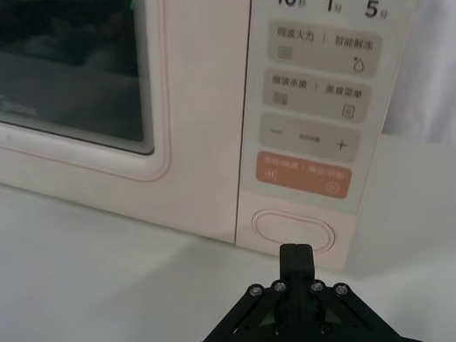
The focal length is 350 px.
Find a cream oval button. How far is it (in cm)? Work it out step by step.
Pixel: (277, 227)
Opposite edges: (253, 221), (334, 240)
Size in pixels = √((334 − 253)² + (240 − 221)²) = 83 px
Real size ≈ 5.6 cm
Distance from the camera = focal length × real size / size in pixels = 350 × 5.6 / 83 = 23.6 cm
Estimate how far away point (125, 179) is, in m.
0.249
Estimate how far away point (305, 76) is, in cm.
18.4
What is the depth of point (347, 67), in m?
0.177
